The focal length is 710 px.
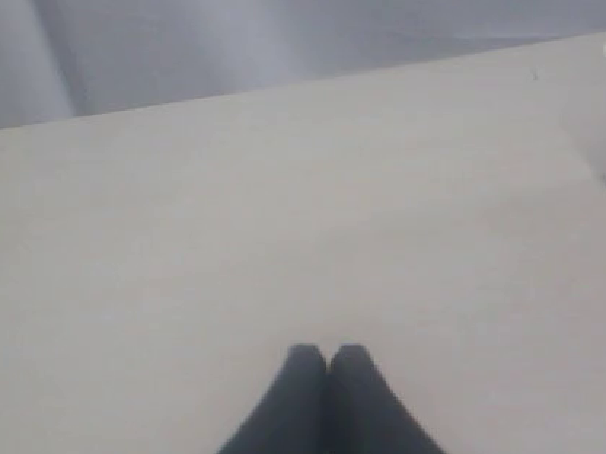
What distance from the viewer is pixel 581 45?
677 millimetres

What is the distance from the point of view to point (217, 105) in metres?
0.68

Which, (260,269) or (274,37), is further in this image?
(274,37)

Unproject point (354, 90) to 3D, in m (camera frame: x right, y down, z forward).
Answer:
(0.048, -0.126, 0.661)

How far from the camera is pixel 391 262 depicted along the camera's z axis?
0.44 meters

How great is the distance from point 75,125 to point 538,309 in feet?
1.54

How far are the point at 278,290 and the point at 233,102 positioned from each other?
293 millimetres

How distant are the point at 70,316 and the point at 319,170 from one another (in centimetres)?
20.9

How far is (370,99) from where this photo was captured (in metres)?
0.64

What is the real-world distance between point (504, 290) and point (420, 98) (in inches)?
10.72

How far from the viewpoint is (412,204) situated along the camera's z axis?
1.606ft

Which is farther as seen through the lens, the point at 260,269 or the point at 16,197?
the point at 16,197

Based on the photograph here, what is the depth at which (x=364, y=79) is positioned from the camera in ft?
2.23

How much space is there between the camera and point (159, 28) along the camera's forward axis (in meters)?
0.75

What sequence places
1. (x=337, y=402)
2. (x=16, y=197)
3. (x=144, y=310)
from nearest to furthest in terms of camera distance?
(x=337, y=402) < (x=144, y=310) < (x=16, y=197)

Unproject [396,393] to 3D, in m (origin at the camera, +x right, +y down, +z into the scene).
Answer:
(0.046, 0.082, 0.351)

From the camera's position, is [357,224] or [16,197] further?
[16,197]

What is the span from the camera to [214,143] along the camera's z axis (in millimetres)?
611

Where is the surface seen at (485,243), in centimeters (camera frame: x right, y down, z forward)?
(11.4, 1.0, 44.1)

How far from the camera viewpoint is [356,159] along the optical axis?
55.3cm

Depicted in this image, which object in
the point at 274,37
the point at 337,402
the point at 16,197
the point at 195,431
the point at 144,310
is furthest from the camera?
the point at 274,37

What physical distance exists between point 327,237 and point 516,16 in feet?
1.45

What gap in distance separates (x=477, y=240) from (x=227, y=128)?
27.1cm
